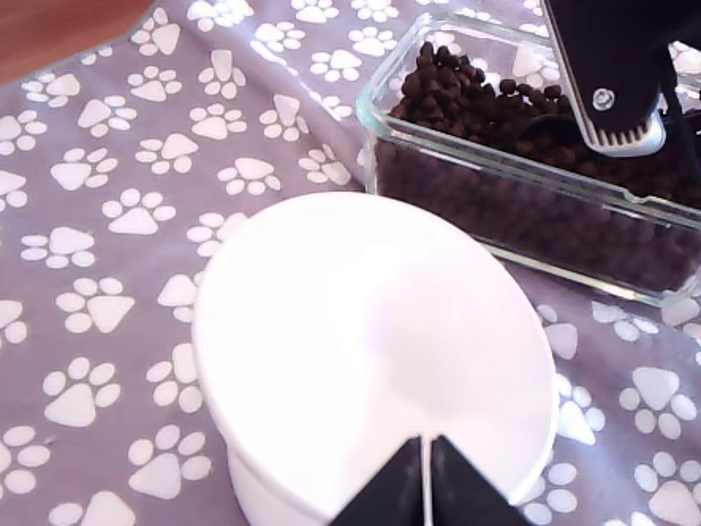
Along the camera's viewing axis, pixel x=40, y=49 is forty-six centimetres out.
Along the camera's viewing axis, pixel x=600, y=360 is thirty-two centimetres out.
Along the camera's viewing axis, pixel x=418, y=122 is thirty-five centimetres out.
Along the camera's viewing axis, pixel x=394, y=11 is fifty-one centimetres out.
